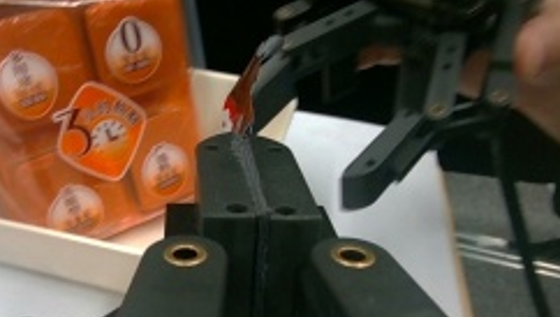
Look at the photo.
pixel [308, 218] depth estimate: 0.09 metres
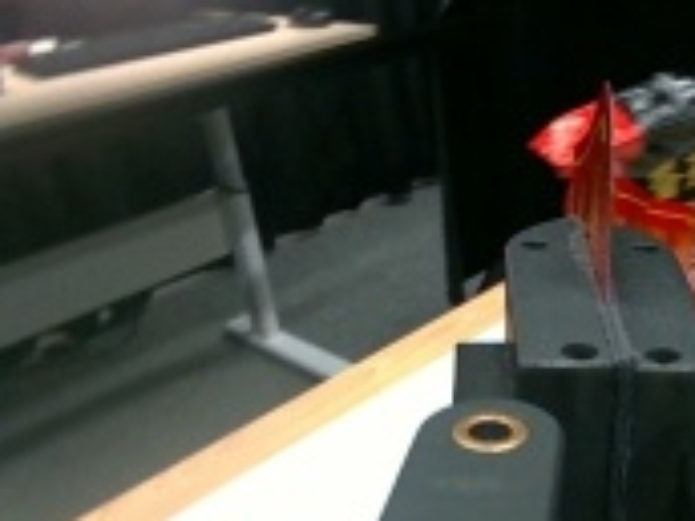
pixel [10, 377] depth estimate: 2.25 metres
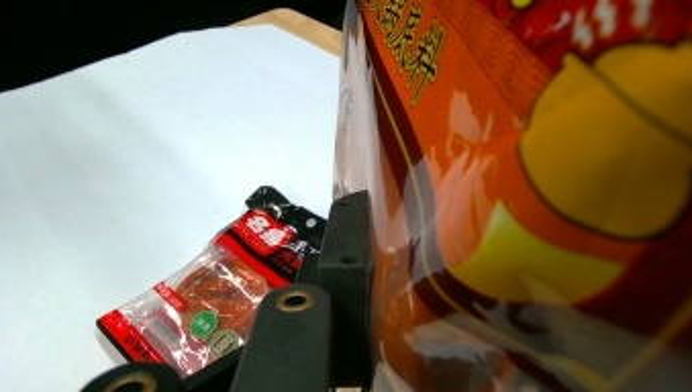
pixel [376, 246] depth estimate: 0.09 metres
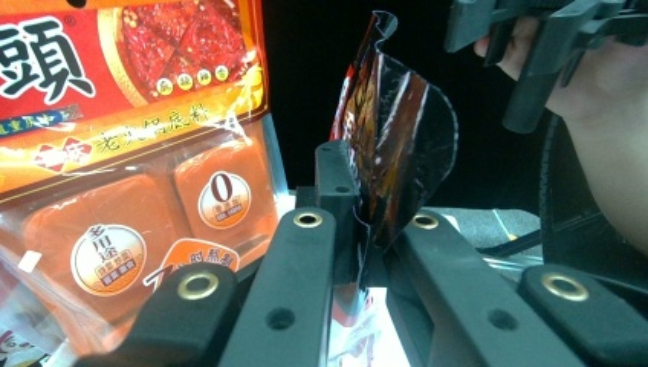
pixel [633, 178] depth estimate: 0.28 metres
